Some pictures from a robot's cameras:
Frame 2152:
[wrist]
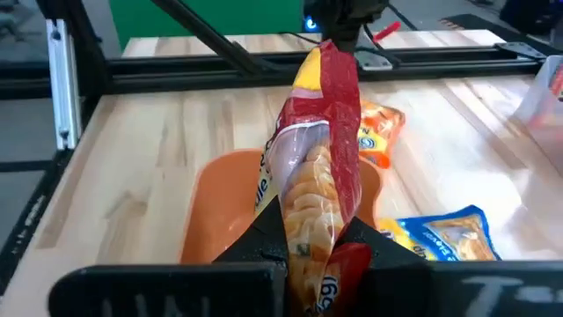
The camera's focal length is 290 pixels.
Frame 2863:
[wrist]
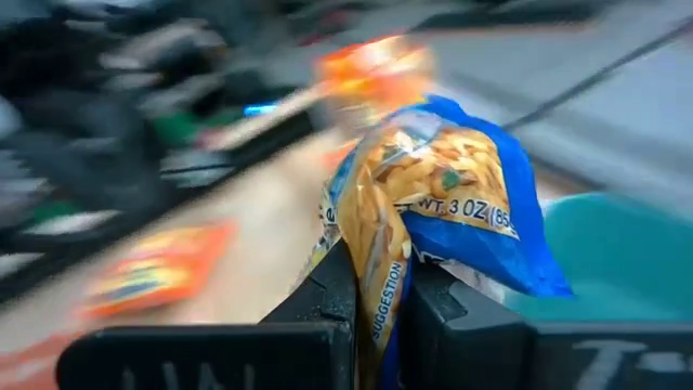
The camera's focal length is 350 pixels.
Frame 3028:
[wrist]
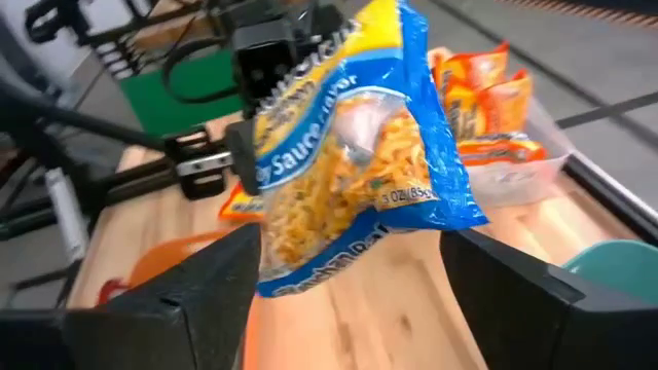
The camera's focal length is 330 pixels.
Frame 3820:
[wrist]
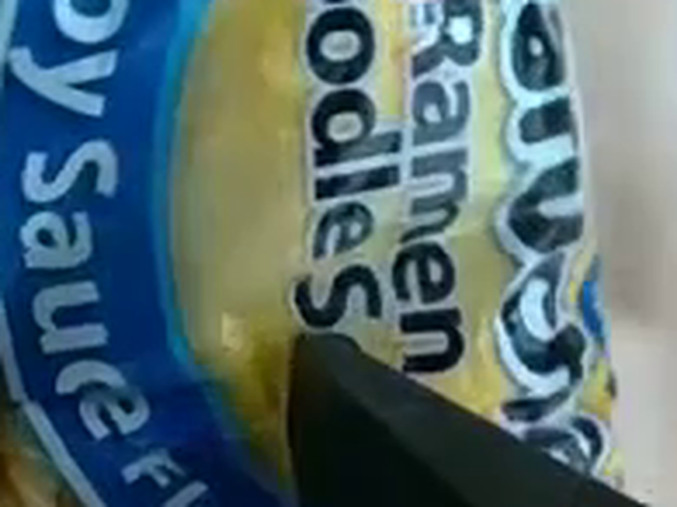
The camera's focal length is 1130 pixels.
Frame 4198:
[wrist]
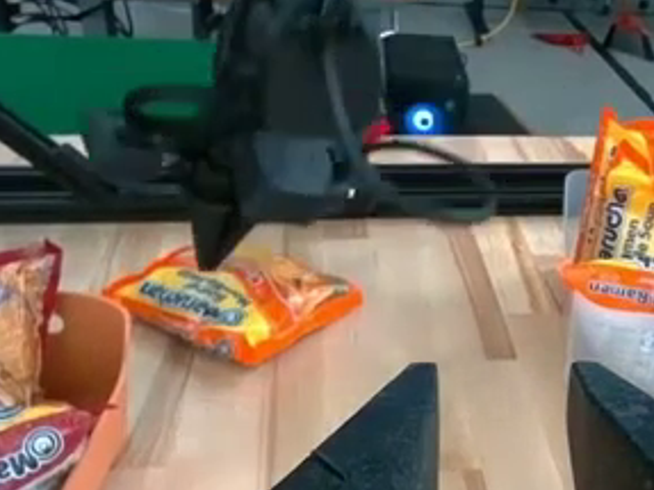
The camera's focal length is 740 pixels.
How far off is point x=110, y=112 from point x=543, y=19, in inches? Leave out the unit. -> 167.1
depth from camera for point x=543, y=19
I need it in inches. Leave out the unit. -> 167.4
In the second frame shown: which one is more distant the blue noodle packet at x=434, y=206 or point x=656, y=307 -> point x=656, y=307
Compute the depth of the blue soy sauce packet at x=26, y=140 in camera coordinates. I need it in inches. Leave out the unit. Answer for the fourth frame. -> 3.5
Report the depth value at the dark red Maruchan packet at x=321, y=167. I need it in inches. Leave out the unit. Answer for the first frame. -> 3.1
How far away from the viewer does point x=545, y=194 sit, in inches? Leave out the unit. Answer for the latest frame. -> 26.2
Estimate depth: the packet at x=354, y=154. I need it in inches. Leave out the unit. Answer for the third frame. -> 4.9
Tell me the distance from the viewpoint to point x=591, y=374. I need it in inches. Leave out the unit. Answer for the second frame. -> 1.4
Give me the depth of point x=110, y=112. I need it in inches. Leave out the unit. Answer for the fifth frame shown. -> 17.4
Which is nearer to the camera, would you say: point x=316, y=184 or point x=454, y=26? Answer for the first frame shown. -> point x=316, y=184
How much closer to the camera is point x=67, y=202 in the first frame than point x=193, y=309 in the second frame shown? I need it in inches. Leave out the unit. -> 3.0
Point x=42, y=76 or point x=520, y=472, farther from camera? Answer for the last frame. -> point x=42, y=76
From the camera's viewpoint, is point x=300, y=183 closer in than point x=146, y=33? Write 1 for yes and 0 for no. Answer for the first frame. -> 1
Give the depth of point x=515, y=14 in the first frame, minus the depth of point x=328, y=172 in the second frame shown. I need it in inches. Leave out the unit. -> 89.2
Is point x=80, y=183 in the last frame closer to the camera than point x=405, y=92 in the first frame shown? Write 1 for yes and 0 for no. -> 0
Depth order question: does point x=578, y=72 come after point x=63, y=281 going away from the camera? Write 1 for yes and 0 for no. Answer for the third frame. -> 1
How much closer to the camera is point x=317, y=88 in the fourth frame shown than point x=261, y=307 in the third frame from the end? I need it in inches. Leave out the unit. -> 12.2
